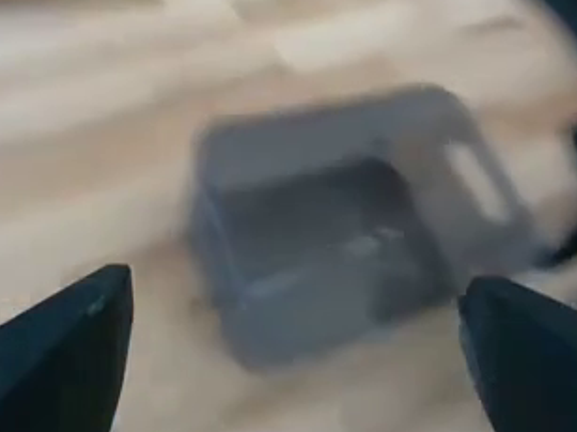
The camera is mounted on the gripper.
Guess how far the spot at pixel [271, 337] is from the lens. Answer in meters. Close to 0.384 meters.
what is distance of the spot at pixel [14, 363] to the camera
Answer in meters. Roughly 0.067 meters.
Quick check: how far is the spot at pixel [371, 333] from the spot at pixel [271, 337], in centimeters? About 7.1 centimeters.
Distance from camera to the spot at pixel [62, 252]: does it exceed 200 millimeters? yes
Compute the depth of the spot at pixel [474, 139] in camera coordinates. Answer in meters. It's 0.527 meters away.
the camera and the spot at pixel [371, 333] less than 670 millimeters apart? yes
